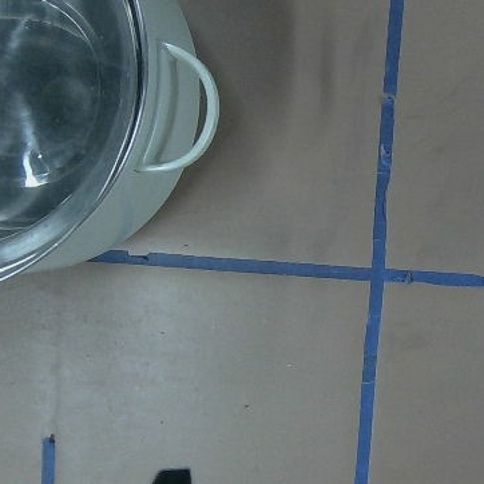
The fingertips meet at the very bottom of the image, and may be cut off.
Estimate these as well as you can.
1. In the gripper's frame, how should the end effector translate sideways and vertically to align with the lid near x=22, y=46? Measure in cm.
In the gripper's own frame, pointing the fingers straight at the lid near x=22, y=46 calls for a shift of 20.0 cm to the left and 15.9 cm up.
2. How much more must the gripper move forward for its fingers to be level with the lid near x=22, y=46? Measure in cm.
That'd be 23.4 cm.
